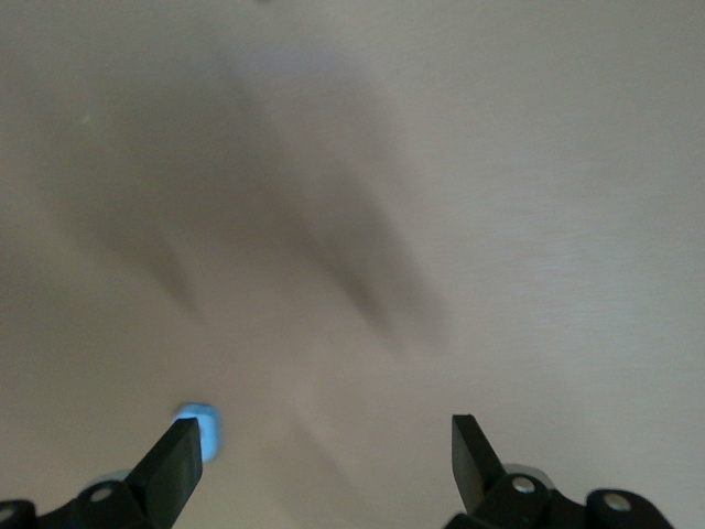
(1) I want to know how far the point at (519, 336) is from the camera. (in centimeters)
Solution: approximately 21.5 cm
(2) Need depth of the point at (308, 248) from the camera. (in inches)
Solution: approximately 8.5 in
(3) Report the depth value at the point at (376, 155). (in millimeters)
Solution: approximately 201 mm
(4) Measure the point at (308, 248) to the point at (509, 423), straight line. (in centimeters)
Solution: approximately 14.1 cm
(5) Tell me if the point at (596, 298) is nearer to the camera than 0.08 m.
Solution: no
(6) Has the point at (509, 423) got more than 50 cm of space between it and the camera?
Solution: no
